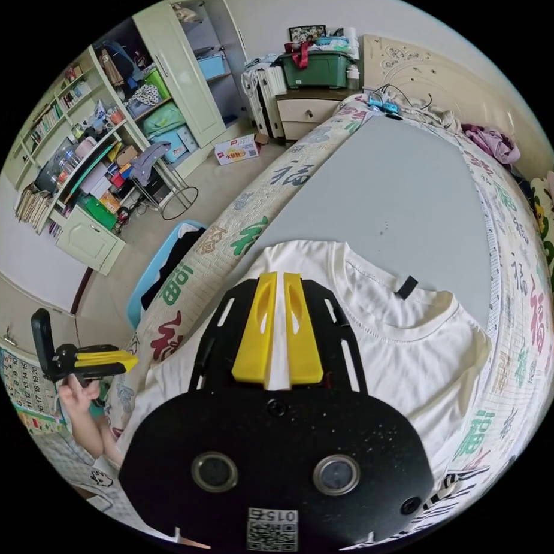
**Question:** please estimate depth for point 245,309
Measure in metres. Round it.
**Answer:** 0.09 m.

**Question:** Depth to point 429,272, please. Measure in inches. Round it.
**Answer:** 10 in.

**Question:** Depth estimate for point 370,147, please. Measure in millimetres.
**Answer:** 442 mm.

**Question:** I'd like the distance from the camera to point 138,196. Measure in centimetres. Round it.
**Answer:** 176 cm.

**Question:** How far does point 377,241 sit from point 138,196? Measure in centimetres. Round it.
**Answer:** 282 cm.

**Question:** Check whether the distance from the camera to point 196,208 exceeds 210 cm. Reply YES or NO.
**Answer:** NO.

